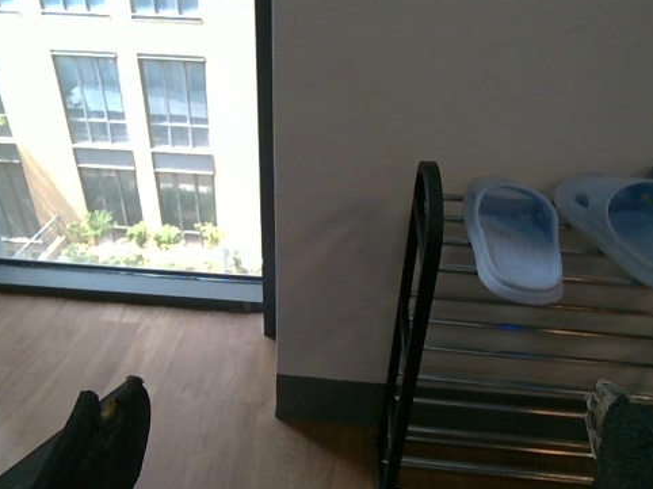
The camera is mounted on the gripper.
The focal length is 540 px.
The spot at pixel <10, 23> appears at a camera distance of 1.058 m.
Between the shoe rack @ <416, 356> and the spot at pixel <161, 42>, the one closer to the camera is the shoe rack @ <416, 356>.
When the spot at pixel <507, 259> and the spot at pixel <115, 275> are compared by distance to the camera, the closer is the spot at pixel <507, 259>.
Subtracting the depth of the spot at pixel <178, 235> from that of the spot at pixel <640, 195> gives -0.678 m.
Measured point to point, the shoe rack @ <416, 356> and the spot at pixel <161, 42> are 0.792 m apart.
